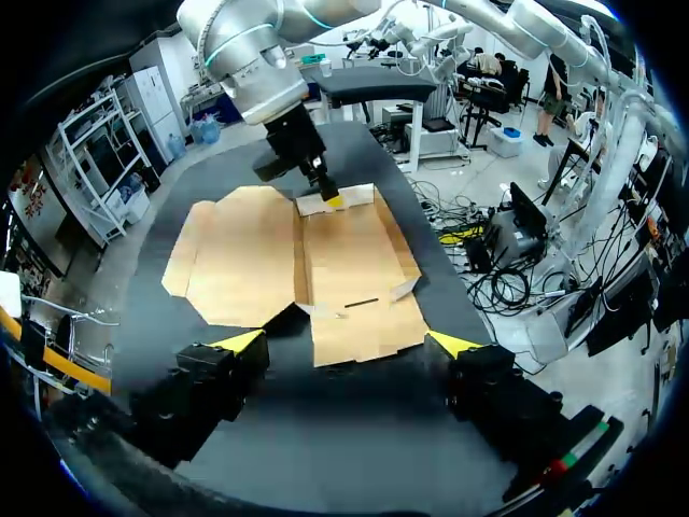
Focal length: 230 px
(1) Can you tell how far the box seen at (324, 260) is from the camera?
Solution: about 33.8 cm
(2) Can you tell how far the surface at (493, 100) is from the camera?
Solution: about 189.5 cm
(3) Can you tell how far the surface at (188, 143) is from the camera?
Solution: about 328.6 cm
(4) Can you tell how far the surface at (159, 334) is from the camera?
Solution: about 27.8 cm
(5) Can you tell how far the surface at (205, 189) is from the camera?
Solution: about 52.7 cm
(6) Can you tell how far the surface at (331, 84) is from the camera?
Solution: about 119.0 cm
